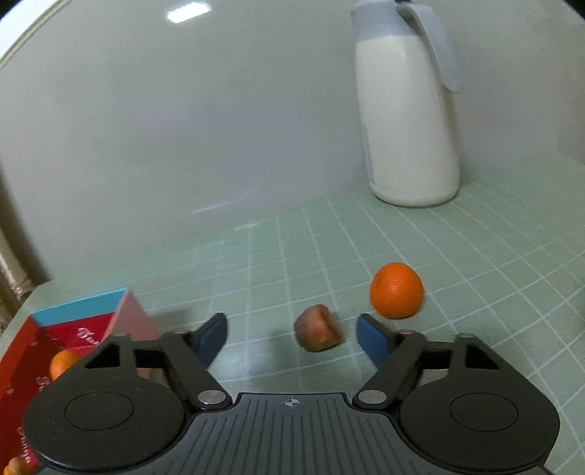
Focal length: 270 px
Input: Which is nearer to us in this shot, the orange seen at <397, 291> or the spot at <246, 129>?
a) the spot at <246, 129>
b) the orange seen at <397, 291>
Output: b)
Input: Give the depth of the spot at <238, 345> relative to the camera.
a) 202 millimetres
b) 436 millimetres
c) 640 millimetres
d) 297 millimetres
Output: a)
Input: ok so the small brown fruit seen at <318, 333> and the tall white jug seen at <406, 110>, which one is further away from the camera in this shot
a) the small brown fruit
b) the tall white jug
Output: b)
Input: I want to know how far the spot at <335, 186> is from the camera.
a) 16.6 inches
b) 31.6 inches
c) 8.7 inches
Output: a)
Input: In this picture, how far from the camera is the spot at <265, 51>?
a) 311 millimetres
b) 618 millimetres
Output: a)
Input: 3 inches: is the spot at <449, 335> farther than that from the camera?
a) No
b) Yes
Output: b)
